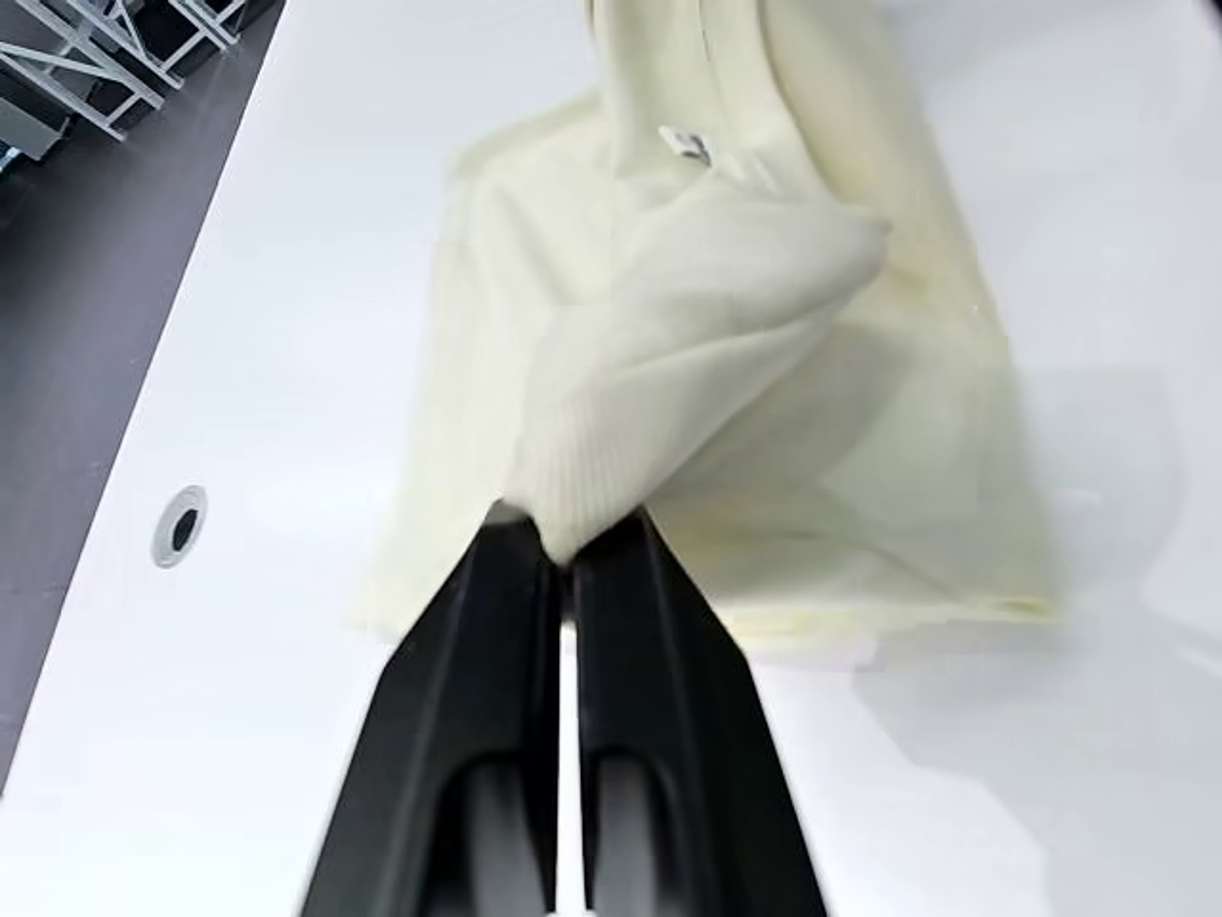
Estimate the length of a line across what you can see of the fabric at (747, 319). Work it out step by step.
True size ≈ 25.4 cm
Opposite edges: (434, 319), (995, 319)
Apparent size = 995 − 434 = 561 px
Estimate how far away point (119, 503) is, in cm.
45.4
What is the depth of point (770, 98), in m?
0.220
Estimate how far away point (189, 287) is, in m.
0.517
